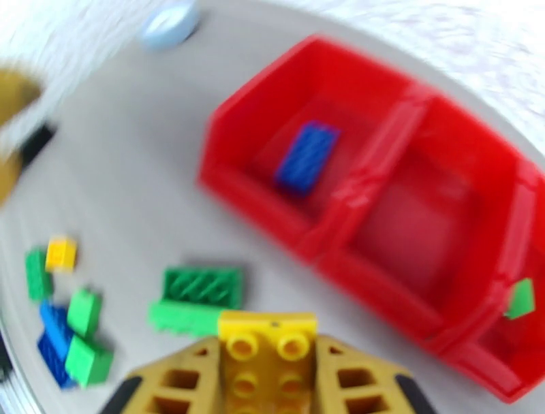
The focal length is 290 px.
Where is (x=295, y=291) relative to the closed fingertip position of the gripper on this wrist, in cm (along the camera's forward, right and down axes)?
(13.4, 1.7, 1.8)

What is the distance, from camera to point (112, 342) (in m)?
0.218

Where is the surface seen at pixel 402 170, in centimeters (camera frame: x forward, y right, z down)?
(25.4, 12.7, -3.7)

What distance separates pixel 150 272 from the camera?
243 mm

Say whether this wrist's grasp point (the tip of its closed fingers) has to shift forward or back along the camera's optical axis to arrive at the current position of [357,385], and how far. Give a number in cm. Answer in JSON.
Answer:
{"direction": "back", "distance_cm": 2.0}

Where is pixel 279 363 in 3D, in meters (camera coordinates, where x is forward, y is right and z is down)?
(0.081, 0.003, 0.049)

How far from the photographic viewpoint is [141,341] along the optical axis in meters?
0.218

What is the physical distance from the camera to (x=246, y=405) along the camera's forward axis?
0.078m

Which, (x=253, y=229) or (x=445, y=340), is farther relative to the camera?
(x=253, y=229)

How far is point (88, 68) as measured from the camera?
44.7cm

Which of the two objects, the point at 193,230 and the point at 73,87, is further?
the point at 73,87

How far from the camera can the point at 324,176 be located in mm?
261

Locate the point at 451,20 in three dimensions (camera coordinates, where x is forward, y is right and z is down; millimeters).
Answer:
(252, 246, -256)

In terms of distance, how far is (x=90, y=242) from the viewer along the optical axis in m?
0.263

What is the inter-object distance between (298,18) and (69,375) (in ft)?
1.901

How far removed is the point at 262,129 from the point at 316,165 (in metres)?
0.063

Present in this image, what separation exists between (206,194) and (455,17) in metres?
0.394

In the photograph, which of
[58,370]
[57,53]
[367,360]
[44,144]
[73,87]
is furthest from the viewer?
[73,87]

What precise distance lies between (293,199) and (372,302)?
115mm

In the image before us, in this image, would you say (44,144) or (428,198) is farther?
(44,144)

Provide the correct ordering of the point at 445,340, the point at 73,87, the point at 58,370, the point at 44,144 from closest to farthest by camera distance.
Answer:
the point at 445,340, the point at 58,370, the point at 44,144, the point at 73,87

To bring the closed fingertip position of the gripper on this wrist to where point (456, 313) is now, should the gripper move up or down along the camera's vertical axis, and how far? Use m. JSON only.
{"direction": "down", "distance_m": 0.026}

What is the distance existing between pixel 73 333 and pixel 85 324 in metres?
0.022

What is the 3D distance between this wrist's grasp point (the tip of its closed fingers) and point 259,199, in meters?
0.134

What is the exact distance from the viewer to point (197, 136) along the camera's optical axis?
300 millimetres

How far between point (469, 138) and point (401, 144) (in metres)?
0.091

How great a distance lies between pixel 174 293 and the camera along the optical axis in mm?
214
